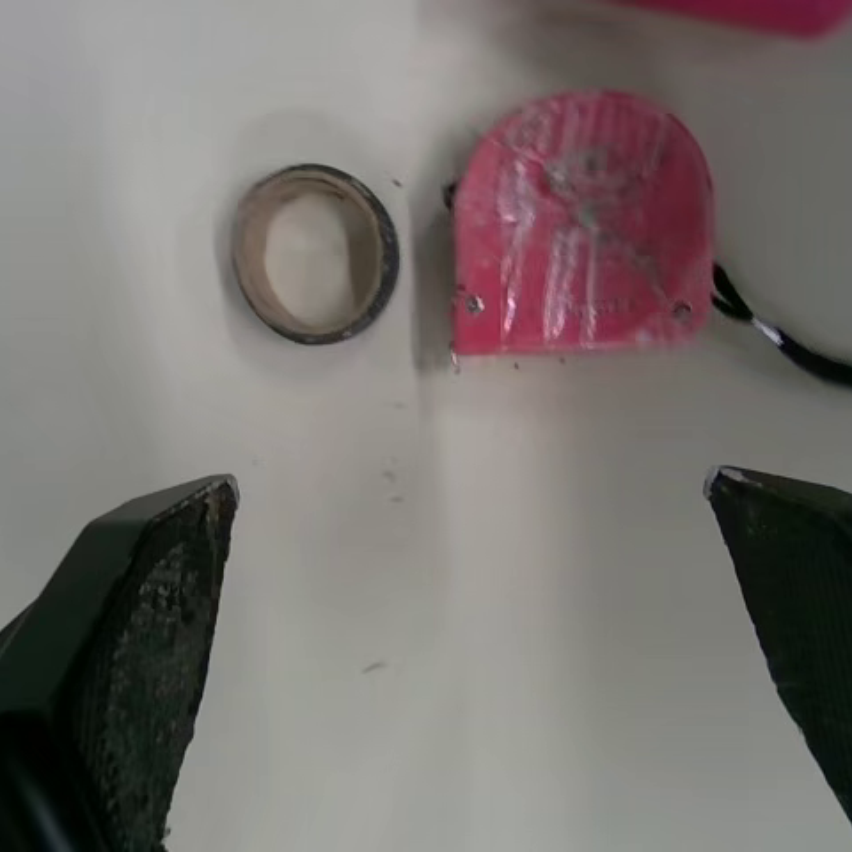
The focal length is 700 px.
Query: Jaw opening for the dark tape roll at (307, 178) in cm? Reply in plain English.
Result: The dark tape roll at (307, 178) has a width of 4.0 cm.
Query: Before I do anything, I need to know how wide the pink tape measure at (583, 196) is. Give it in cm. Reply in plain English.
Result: The real-world width of the pink tape measure at (583, 196) is close to 5.5 cm.
